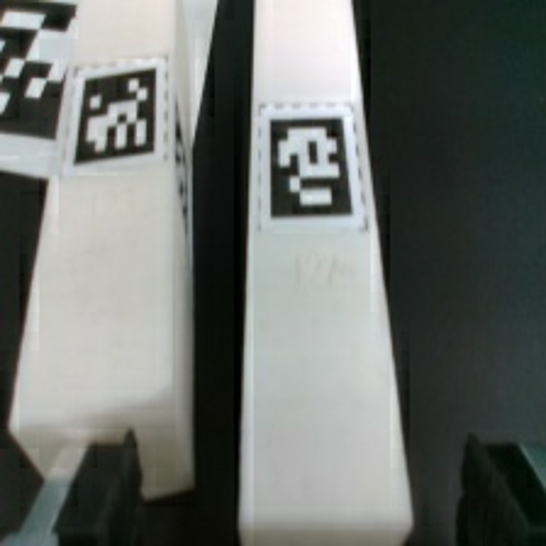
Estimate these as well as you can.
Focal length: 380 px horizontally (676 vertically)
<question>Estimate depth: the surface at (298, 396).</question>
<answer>About 75 millimeters</answer>
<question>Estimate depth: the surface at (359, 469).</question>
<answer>About 70 millimeters</answer>
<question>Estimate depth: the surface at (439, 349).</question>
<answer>About 113 millimeters</answer>
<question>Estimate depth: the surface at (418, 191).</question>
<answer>About 135 millimeters</answer>
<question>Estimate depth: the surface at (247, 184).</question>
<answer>About 135 millimeters</answer>
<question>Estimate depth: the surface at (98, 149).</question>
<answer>About 98 millimeters</answer>
